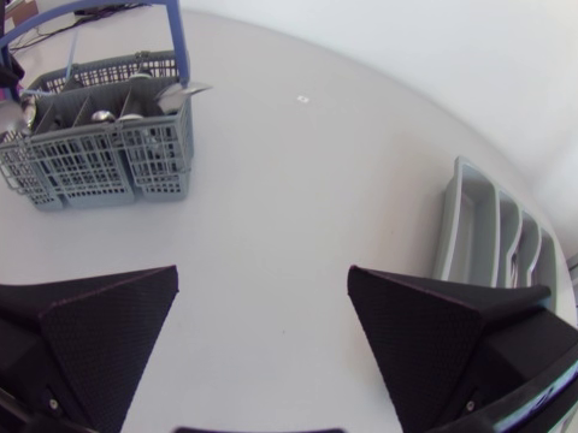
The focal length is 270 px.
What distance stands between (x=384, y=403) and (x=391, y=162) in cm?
33.4

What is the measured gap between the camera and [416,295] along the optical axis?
0.065 metres

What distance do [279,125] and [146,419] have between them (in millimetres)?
408

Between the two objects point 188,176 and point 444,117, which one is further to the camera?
point 444,117

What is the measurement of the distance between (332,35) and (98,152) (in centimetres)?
60.8

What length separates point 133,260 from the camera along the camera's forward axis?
0.815 feet

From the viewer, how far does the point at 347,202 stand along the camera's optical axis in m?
0.342

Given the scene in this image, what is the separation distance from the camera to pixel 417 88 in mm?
570

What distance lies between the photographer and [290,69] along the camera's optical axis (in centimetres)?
50.1

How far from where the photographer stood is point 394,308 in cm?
7.3

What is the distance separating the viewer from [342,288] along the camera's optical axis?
0.281 metres

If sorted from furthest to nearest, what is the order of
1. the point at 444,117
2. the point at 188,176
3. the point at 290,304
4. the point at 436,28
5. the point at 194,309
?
the point at 444,117
the point at 436,28
the point at 188,176
the point at 290,304
the point at 194,309

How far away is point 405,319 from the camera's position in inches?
2.66

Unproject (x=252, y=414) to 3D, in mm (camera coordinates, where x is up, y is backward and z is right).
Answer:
(-179, -198, -28)

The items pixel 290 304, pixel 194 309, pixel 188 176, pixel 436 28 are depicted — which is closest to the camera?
pixel 194 309

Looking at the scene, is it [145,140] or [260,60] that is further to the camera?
[260,60]

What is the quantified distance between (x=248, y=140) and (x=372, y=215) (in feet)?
0.642

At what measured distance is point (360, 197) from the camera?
351mm

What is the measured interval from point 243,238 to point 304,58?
463 mm

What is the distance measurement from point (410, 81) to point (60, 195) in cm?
72.7

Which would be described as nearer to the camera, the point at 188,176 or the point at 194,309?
the point at 194,309

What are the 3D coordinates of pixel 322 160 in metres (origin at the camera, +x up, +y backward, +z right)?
(0.077, -0.372, 0.046)

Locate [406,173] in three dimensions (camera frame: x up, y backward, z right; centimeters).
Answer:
(6.4, -39.6, 18.4)
